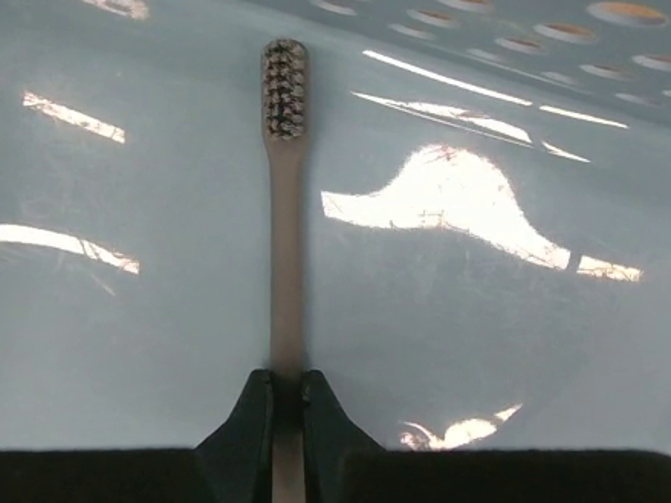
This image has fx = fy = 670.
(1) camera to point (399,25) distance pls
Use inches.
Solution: 4.6 in
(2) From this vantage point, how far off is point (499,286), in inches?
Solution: 6.1 in
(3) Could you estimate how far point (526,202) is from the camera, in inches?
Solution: 5.9 in
